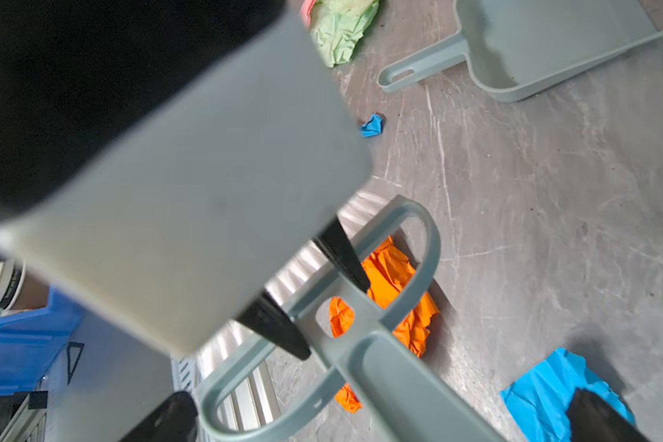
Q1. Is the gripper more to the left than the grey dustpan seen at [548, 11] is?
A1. Yes.

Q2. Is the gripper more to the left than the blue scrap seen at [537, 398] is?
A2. Yes.

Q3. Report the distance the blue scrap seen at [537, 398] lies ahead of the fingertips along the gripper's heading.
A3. 0.084 m from the fingertips.

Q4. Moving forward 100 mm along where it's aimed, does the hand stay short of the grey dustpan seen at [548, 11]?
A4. Yes.

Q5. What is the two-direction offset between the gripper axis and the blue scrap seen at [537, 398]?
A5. Move the gripper 0.089 m to the right and 0.111 m down.

